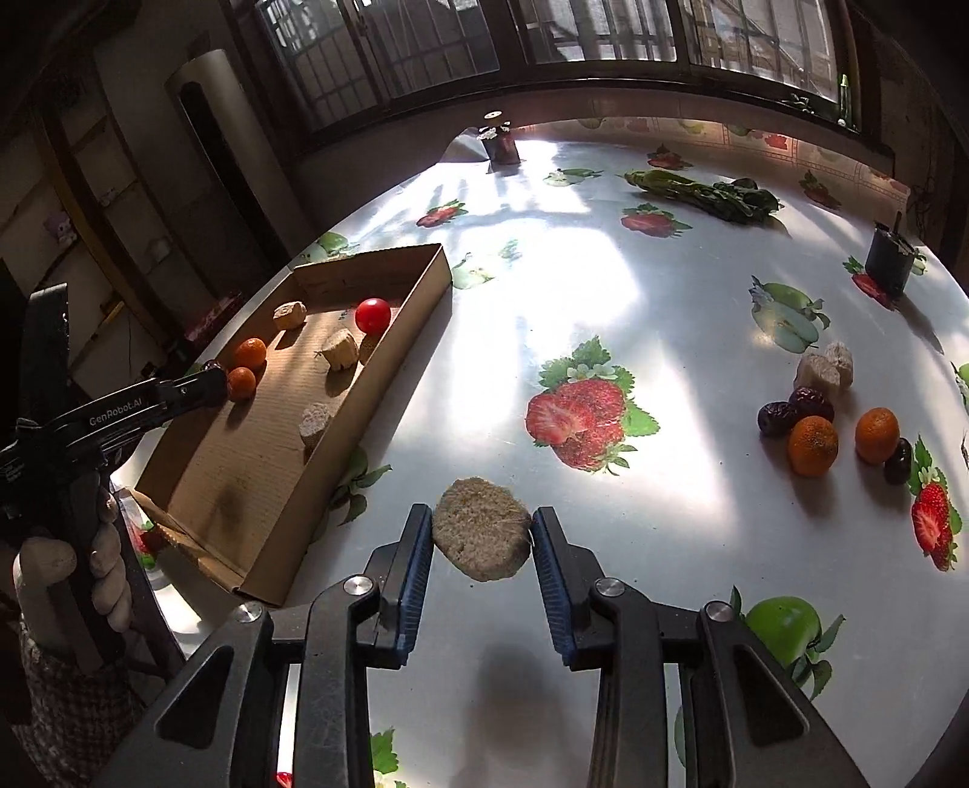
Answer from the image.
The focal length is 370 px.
Question: How wide is the beige round chunk, so I know how far to open the claw (cm)? Just the number.
Answer: 3.4

Question: Which sits in front relative to the camera, the box or the small dark jar?
Answer: box

